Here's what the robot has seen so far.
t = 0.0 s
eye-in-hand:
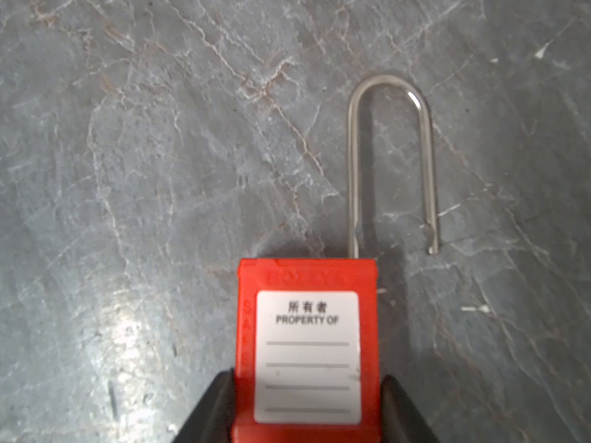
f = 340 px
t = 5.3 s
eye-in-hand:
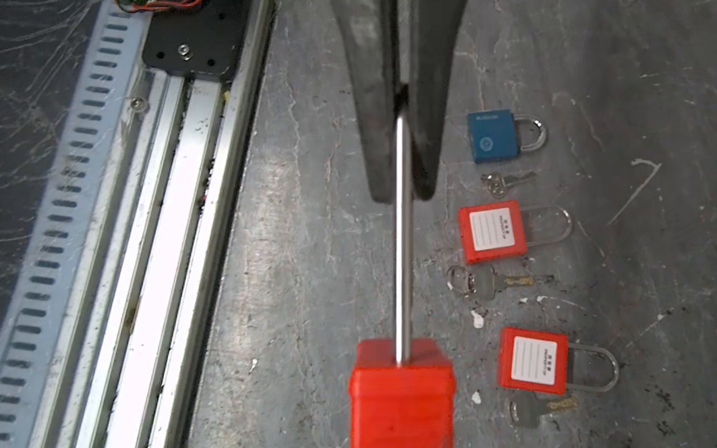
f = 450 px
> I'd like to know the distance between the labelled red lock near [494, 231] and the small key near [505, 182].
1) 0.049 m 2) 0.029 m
1
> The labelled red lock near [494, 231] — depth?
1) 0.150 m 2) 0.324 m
2
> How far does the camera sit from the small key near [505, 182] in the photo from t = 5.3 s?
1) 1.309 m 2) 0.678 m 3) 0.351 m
3
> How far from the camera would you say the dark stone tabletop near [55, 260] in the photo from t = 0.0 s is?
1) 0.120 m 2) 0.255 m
1
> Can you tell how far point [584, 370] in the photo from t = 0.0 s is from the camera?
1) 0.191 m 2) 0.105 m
2
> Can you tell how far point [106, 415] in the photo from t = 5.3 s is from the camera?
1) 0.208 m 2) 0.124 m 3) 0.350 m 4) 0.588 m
3
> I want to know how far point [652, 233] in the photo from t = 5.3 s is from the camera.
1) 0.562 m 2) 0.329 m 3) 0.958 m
2
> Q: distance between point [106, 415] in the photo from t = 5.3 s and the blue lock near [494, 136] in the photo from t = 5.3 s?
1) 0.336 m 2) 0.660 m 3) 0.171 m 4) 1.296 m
1
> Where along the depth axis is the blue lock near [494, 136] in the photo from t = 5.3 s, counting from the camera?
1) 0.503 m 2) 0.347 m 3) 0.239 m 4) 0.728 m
2
